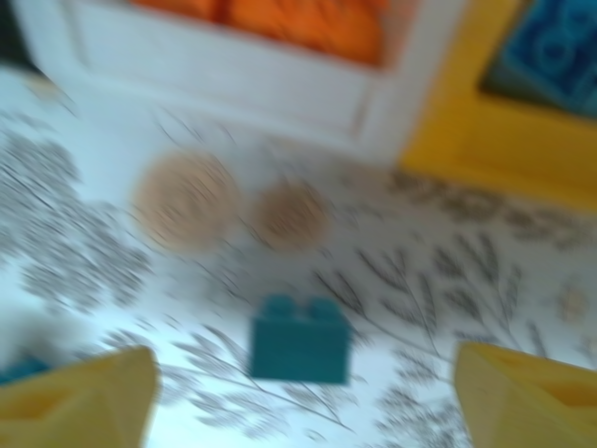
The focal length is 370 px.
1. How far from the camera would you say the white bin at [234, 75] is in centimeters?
10.9 cm.
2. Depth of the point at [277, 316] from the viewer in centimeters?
11.9 cm.
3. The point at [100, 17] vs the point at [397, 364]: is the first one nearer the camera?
yes
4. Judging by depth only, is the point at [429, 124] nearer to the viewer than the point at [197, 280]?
yes
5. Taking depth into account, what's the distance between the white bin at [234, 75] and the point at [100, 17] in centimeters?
I get 4.1 cm.
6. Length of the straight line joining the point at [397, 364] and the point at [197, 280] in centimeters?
approx 8.5 cm
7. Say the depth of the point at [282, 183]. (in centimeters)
14.7 cm.
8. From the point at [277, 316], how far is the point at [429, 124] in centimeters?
Roughly 7.5 cm.
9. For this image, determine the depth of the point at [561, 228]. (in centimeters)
Its depth is about 14.8 cm.
